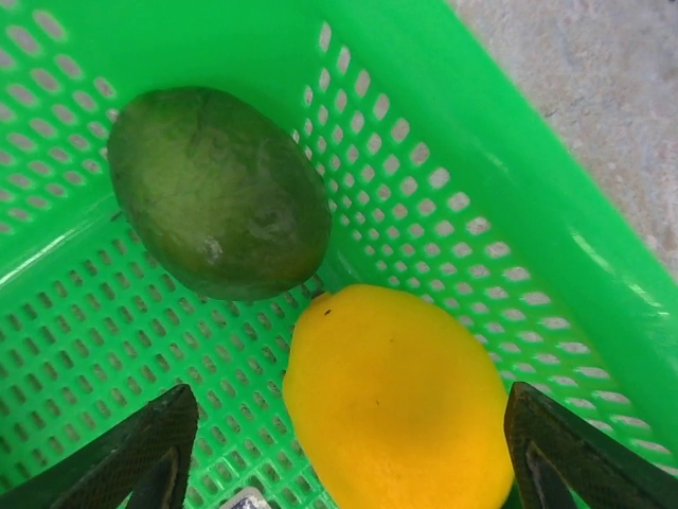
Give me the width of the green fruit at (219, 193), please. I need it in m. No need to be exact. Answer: Somewhere near 0.07 meters.
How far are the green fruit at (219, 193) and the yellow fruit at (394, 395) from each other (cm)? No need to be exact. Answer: Close to 7 centimeters.
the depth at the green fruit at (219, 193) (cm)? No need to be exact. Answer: Looks like 11 centimeters.
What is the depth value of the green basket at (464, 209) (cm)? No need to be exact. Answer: Close to 10 centimeters.
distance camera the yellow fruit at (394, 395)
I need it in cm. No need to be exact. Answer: That's 11 centimeters.
